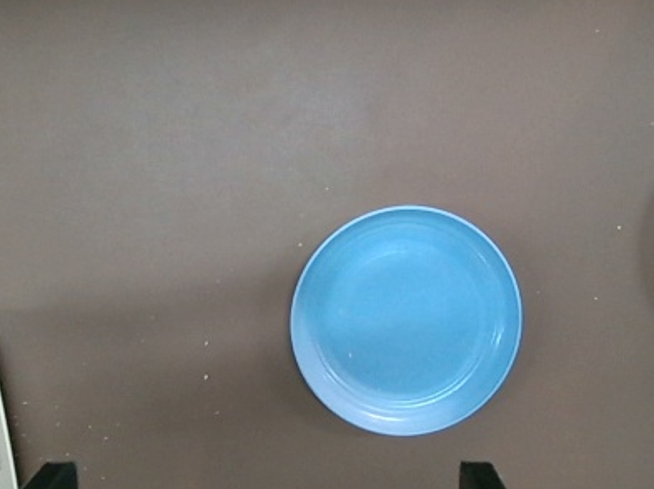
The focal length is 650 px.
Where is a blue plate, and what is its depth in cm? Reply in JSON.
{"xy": [408, 300], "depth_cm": 56.2}
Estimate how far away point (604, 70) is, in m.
0.566
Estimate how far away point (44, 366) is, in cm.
55.6
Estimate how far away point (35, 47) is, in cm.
53.7
